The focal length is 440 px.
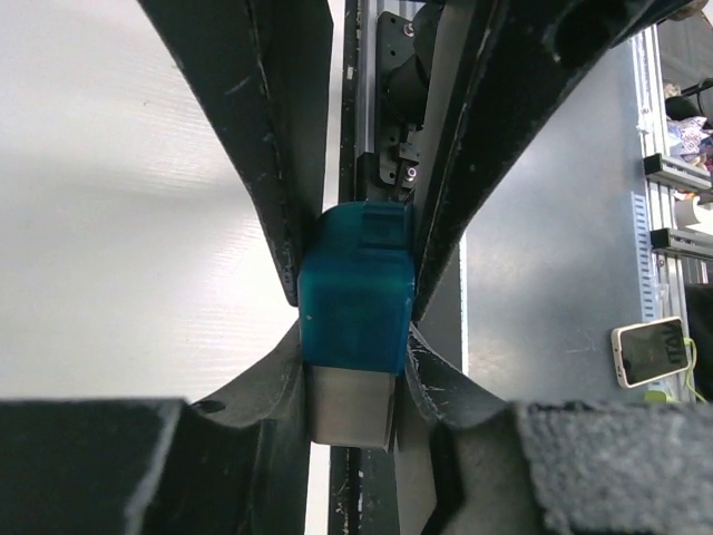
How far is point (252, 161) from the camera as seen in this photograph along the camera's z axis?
0.078 metres

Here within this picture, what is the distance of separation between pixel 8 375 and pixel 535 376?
0.500 meters

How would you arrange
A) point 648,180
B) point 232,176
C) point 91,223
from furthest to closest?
point 648,180, point 232,176, point 91,223

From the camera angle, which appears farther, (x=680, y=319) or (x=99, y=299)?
(x=680, y=319)

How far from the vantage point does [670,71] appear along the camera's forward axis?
232.1 cm

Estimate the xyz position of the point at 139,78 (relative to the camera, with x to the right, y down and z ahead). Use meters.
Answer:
(-0.180, -0.157, 0.352)

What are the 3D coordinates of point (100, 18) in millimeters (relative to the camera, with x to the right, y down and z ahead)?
(-208, -202, 344)

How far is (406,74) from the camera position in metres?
0.424

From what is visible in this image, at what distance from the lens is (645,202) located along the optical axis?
0.677m

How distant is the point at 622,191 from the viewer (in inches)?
25.67

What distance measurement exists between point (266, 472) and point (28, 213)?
0.338 meters

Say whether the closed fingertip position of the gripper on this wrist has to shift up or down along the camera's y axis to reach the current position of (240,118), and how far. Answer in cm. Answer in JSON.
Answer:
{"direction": "up", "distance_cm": 4.3}

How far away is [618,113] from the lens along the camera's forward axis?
26.65 inches

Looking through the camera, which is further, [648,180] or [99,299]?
[648,180]

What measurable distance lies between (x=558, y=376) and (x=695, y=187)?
1.504 ft

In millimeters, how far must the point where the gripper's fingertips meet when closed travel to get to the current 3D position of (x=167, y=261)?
248

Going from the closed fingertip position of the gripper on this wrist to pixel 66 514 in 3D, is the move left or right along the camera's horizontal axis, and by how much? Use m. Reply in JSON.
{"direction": "left", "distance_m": 0.018}

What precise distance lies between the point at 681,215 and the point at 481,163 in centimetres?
81.9

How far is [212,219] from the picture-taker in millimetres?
365

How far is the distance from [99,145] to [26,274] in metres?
0.109

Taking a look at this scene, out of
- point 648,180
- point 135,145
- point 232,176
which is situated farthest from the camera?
point 648,180

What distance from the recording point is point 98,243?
323 mm

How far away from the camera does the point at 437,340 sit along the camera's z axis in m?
0.453

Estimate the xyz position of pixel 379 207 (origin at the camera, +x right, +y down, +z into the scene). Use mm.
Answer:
(5, -16, 112)

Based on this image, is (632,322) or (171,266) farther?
(632,322)

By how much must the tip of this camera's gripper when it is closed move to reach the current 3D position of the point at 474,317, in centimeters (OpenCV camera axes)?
(12.7, 3.3, 33.3)

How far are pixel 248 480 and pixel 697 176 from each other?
35.13 inches
